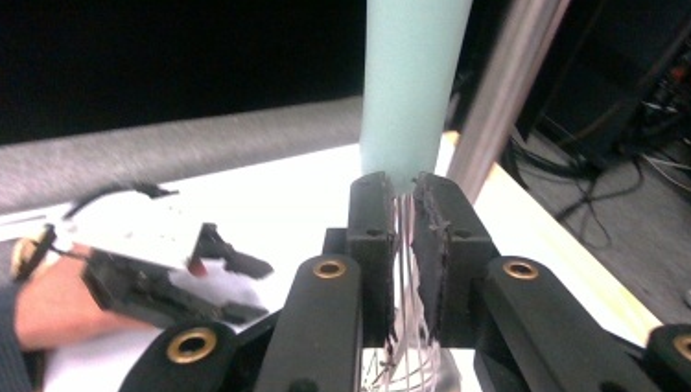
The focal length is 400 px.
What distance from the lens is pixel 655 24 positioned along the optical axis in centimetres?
114.9

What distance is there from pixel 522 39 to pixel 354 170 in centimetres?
40.1

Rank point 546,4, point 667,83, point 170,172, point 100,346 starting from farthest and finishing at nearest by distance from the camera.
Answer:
point 667,83
point 170,172
point 100,346
point 546,4

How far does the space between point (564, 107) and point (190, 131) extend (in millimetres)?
1413

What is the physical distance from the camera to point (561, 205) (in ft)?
4.781

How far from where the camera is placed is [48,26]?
1.023 m

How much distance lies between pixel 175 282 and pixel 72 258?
3.81 inches

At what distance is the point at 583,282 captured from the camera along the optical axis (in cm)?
43.4

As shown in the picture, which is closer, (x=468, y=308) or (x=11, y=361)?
(x=468, y=308)

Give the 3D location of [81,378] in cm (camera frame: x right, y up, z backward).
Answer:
(-20.7, -14.3, -32.3)

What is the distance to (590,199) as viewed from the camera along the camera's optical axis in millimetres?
1493

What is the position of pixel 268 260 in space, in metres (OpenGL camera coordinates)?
(-0.078, -0.066, -0.414)

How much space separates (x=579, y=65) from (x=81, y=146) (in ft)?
5.824

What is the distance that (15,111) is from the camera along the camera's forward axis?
1.141 meters

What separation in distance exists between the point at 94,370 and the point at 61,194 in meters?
1.166

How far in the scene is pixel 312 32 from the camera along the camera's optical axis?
137.3 centimetres

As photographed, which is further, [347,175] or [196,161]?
[196,161]

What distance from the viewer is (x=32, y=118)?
46.19 inches

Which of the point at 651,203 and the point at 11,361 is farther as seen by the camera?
the point at 651,203

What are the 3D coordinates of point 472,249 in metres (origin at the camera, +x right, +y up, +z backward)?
(0.024, -0.010, -0.074)

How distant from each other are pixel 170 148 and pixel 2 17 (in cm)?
55.2

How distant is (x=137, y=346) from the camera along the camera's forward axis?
13.53 inches

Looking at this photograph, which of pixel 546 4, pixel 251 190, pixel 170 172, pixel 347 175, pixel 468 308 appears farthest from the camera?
pixel 170 172
